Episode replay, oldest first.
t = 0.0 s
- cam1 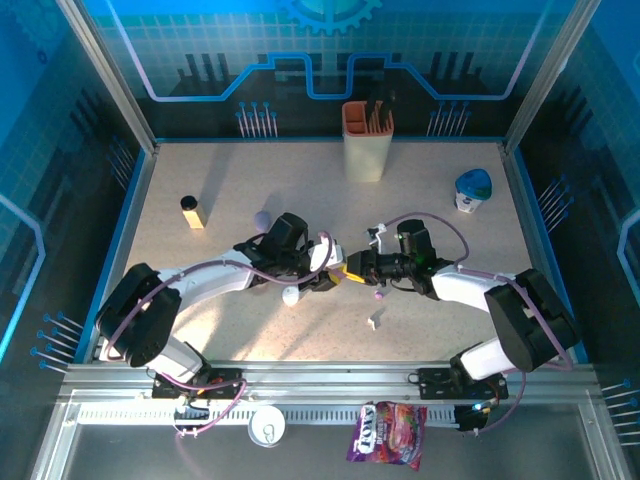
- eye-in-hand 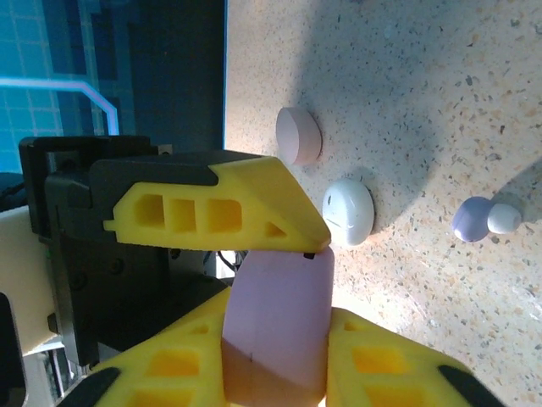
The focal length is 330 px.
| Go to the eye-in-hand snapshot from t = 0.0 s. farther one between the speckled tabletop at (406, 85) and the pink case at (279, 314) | the speckled tabletop |
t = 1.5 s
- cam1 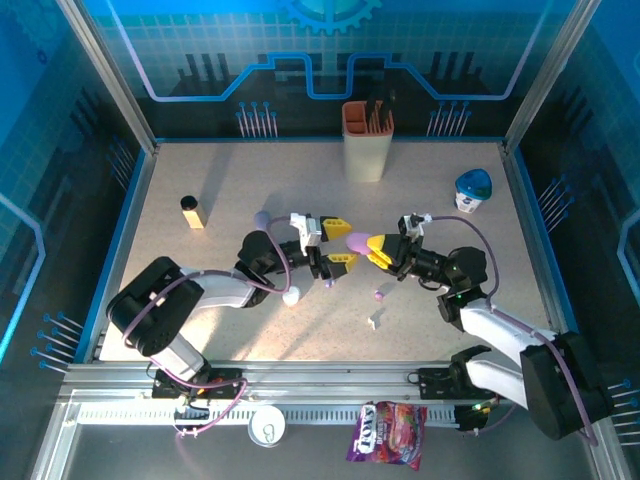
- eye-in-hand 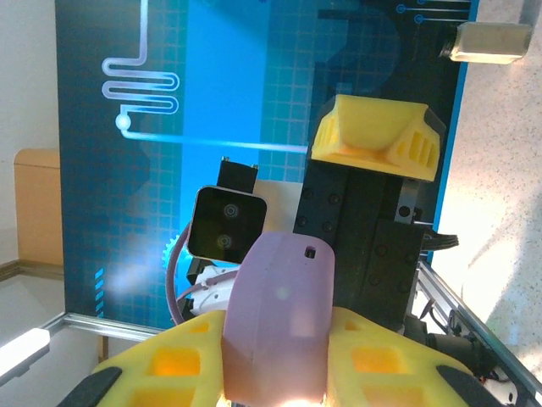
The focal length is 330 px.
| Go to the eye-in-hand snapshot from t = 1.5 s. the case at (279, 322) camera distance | 74 mm |
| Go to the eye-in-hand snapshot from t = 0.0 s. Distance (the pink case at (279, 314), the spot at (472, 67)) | 149 mm |
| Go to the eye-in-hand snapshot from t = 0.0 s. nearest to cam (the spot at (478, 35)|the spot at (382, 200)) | the spot at (478, 35) |
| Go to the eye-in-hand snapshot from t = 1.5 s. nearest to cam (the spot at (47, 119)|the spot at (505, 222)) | the spot at (505, 222) |
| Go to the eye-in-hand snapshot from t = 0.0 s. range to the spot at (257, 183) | 95 mm |
